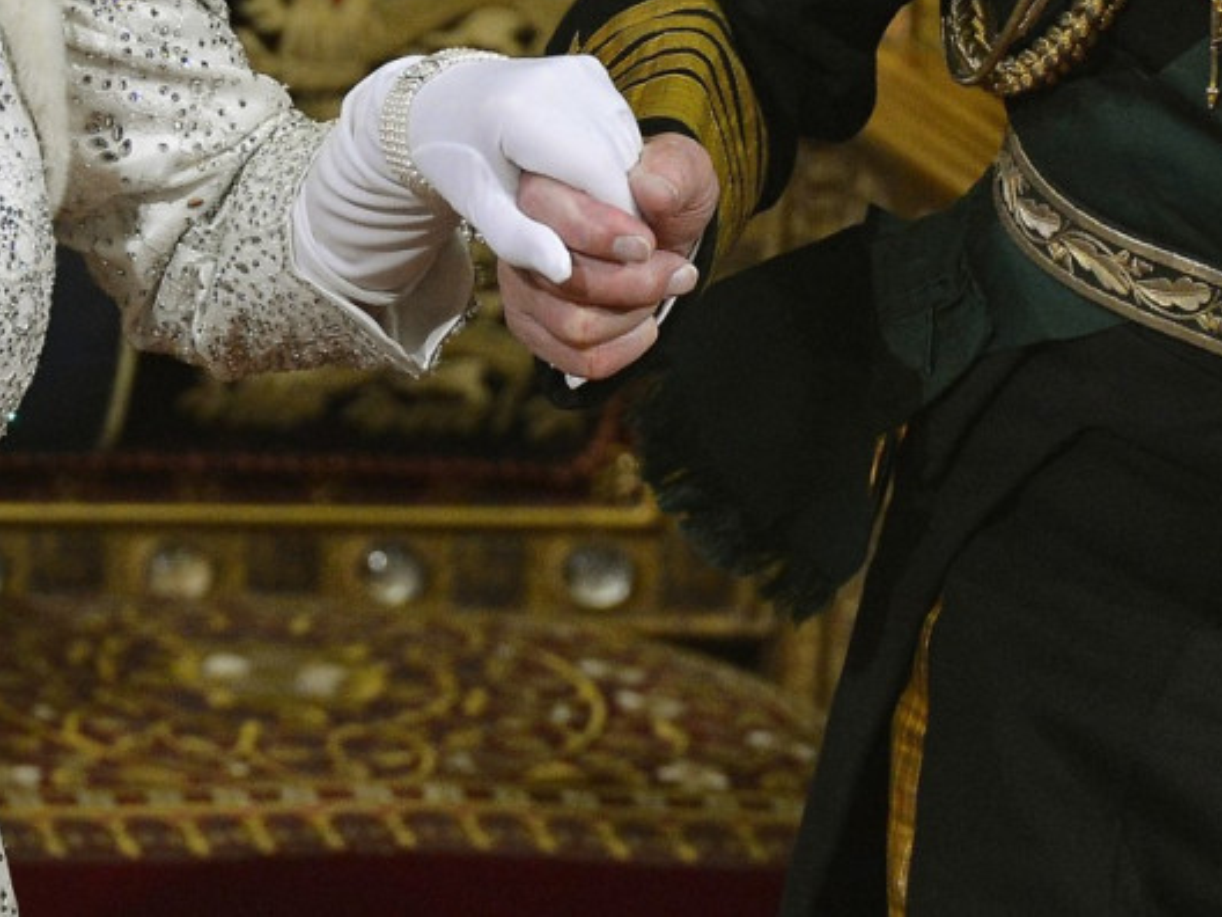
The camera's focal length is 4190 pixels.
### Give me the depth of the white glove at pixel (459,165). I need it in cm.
About 184.4 centimeters.

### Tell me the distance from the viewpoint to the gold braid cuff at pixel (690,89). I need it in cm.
I'd say 193.7 centimeters.

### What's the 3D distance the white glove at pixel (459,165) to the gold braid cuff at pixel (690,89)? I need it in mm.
About 147 millimeters, straight-line.

